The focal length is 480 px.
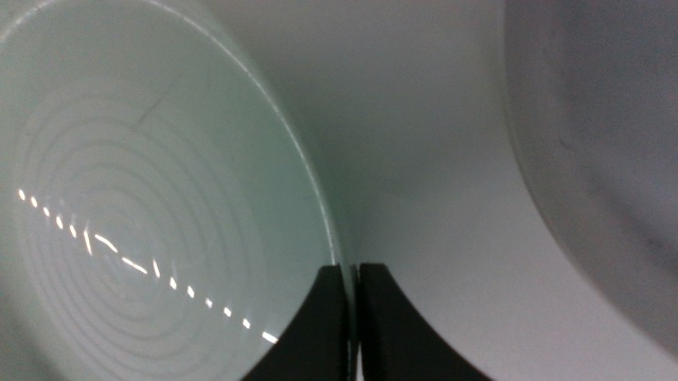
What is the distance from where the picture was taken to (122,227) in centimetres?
14.5

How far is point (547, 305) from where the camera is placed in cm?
13.2

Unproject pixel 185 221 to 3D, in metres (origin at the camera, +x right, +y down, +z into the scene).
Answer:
(-0.044, 0.009, 0.138)

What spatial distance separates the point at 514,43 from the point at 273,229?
80 millimetres

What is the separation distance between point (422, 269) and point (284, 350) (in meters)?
0.07

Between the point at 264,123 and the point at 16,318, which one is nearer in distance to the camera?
the point at 264,123

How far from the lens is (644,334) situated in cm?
12.5

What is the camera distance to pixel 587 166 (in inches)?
4.84

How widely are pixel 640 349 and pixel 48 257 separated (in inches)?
7.00

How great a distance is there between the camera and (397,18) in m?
0.13

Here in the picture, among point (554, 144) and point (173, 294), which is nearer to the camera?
point (554, 144)

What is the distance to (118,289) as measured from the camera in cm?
15.2

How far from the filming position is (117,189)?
5.59 inches

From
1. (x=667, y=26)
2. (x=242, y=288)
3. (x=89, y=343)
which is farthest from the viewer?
(x=89, y=343)

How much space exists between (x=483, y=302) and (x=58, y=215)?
0.433ft

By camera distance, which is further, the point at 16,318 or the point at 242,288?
the point at 16,318

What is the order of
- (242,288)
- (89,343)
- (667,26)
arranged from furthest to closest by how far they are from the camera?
(89,343)
(242,288)
(667,26)

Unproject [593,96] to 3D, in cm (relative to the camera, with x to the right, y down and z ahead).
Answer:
(6.3, -2.3, 12.0)

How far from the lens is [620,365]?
12.9cm

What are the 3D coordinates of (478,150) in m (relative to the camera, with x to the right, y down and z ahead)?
(0.038, -0.011, 0.131)

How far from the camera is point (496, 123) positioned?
0.13 m
